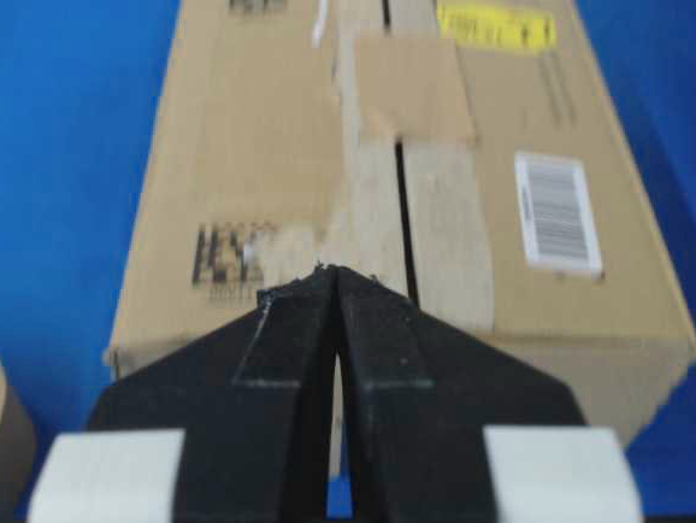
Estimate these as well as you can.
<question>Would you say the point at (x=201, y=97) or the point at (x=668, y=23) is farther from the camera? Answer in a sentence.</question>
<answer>My answer is the point at (x=668, y=23).</answer>
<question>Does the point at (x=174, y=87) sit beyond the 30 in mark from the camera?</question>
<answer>No</answer>
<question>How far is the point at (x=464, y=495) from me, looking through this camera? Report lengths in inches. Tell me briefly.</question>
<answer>About 3.1 in.</answer>
